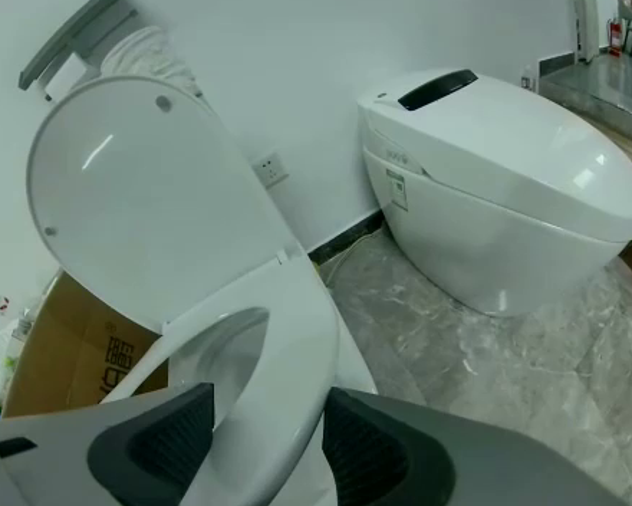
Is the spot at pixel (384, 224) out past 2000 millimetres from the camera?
No

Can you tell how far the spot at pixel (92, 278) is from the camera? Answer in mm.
Around 253 millimetres

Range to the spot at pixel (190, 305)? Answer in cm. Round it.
Around 37 centimetres

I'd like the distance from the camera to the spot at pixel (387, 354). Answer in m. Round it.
Around 0.62 metres

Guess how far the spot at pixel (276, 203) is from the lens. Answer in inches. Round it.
Around 27 inches

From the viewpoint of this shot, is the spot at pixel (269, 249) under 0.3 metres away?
No

